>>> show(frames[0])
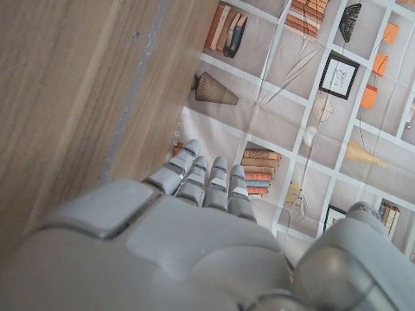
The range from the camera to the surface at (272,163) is 53.3cm.
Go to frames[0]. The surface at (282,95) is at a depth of 53.6cm.
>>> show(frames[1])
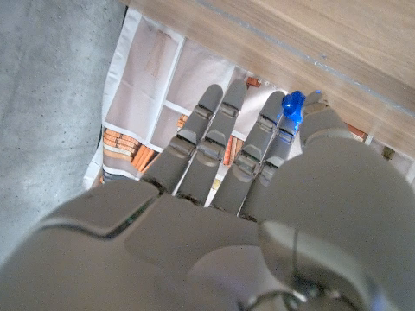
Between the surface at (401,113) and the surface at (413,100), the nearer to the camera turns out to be the surface at (413,100).
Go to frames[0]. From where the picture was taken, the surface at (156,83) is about 33.2cm away.
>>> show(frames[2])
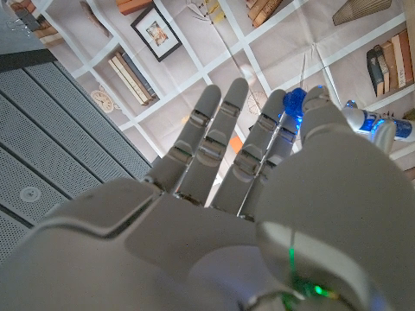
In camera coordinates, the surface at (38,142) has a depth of 119.1cm.
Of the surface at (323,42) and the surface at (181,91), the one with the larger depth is the surface at (181,91).
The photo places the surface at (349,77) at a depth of 47.6cm.
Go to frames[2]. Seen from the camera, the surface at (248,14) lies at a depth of 48.0cm.
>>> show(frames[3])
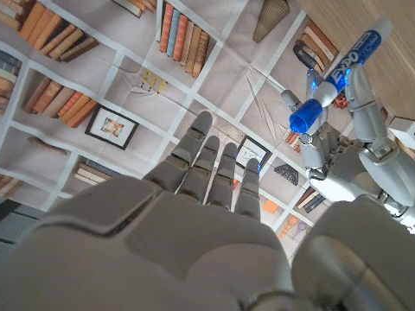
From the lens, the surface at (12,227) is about 128.2cm away.
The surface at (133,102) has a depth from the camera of 57.2cm.
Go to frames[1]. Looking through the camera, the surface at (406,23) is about 17.7cm away.
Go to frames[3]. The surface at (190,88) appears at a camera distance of 56.1cm.
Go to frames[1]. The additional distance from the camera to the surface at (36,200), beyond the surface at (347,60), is 43.8cm.
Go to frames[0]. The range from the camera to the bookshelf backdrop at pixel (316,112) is 53.1cm.
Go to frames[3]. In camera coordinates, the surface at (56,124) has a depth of 59.3cm.
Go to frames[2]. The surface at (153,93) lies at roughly 66.0cm from the camera.
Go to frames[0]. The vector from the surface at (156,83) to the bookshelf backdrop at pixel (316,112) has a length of 44.9cm.
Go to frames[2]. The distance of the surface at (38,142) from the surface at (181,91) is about 101.3cm.
